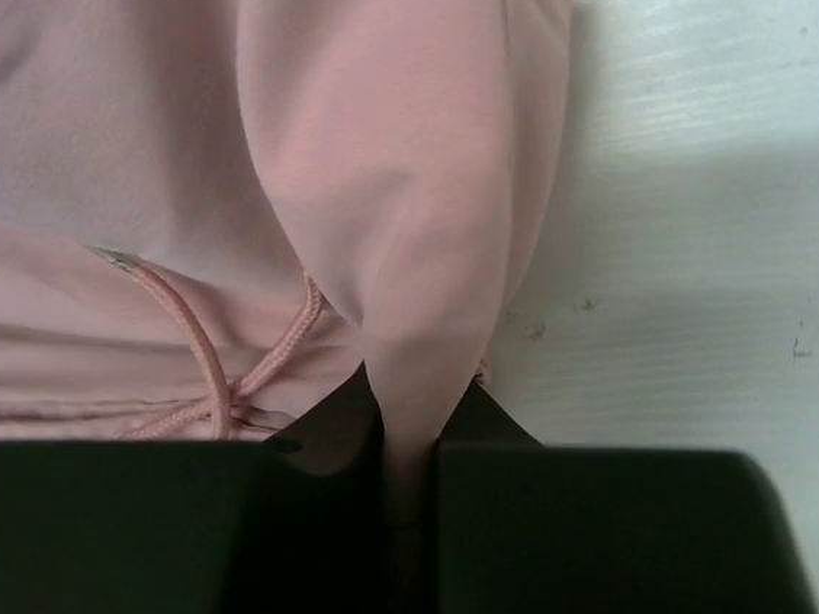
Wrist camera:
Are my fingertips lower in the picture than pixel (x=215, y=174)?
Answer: Yes.
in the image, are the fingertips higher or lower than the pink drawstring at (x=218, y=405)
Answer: Higher.
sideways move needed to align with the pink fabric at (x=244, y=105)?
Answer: 3.8 cm left.
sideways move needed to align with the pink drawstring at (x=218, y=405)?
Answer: 5.7 cm left.
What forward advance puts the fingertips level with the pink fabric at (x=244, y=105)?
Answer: 2.6 cm.
